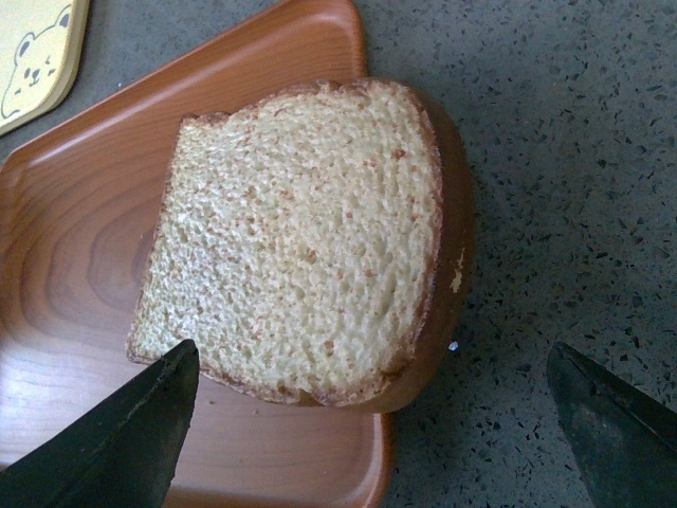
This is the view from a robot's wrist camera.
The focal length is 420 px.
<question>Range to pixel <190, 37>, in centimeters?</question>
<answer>I'd say 25.1 cm.</answer>
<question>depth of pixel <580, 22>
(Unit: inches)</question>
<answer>Pixel <580, 22> sits about 5.5 in away.</answer>
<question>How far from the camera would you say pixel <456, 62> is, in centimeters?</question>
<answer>Roughly 15.9 cm.</answer>
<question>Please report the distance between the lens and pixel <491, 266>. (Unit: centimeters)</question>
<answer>Pixel <491, 266> sits about 13.7 cm away.</answer>
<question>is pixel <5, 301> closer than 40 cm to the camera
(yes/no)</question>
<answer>yes</answer>
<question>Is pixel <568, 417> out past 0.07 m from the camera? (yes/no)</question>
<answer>yes</answer>
